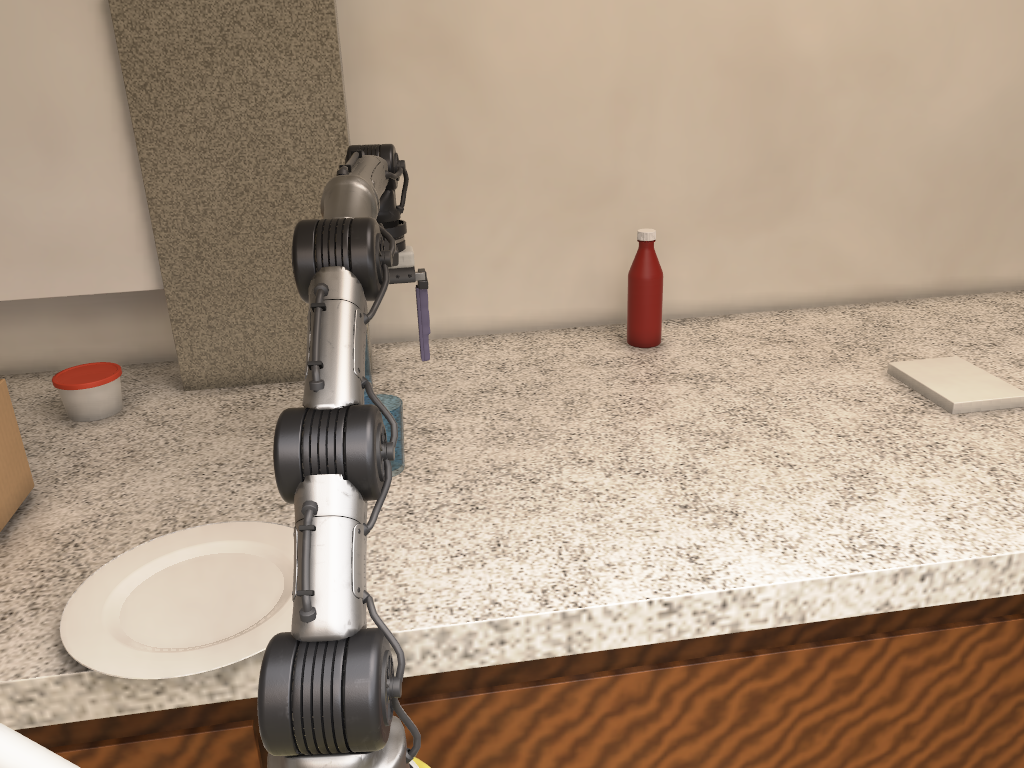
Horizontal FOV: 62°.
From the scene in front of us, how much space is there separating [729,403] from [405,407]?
1.725 ft

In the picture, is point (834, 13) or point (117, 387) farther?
point (834, 13)

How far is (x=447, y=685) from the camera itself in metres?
0.985

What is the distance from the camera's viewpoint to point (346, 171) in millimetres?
862

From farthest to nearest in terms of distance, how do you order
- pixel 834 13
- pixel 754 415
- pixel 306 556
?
pixel 834 13 → pixel 754 415 → pixel 306 556

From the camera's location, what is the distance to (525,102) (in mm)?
1582

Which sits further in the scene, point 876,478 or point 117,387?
point 117,387

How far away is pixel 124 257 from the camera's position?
142.8 centimetres

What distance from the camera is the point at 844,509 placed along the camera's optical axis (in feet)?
3.494

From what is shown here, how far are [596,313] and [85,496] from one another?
1.004m

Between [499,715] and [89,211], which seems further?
[89,211]

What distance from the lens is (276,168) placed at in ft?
4.576

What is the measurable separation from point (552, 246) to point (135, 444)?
84.1 cm

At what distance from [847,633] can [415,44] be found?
117.4 cm

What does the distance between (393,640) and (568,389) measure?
0.838m

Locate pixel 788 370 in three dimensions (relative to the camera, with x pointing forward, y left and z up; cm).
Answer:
(150.0, -48.4, 2.4)

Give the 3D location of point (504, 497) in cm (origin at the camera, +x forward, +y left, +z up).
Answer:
(112.2, 1.0, -14.9)

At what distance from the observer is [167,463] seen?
124.8 centimetres

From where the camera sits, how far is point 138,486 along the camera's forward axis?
46.66 inches

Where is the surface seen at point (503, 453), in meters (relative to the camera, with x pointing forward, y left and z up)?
(1.240, 0.012, -0.101)

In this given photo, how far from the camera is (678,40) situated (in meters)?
1.584

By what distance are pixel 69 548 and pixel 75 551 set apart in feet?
0.042

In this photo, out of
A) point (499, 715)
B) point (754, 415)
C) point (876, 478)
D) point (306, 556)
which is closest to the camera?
point (306, 556)
